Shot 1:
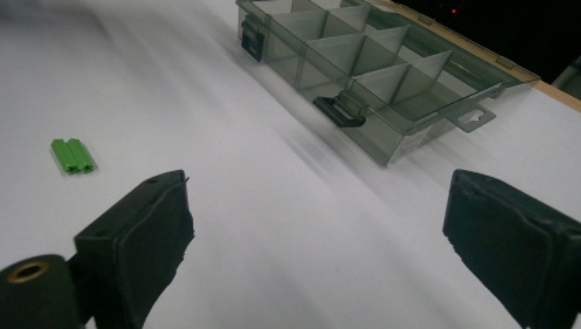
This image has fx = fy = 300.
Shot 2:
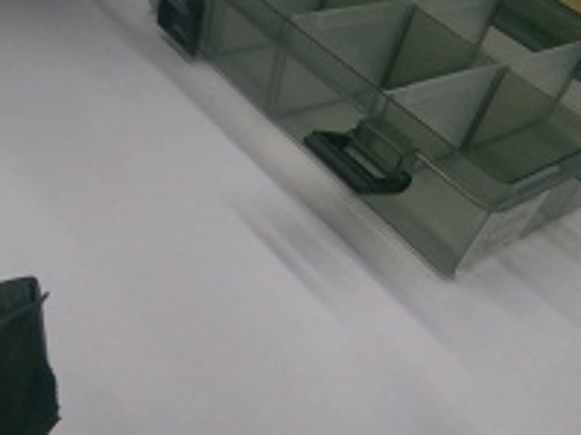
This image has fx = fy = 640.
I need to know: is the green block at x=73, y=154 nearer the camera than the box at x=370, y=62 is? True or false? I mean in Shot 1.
True
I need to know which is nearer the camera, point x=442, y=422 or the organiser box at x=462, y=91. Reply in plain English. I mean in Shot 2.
Point x=442, y=422 is the nearer one.
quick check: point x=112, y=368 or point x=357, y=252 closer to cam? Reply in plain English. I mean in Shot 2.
Point x=112, y=368 is nearer the lens.
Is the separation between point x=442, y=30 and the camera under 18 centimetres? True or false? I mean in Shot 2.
False
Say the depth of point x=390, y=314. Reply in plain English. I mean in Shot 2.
Point x=390, y=314 sits about 19.5 centimetres away.
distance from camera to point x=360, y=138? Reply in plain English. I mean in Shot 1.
The camera is 20.6 centimetres from point x=360, y=138.
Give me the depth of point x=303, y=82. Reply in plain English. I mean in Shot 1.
23.1 centimetres from the camera.
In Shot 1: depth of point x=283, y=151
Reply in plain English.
Maybe 19.7 centimetres.
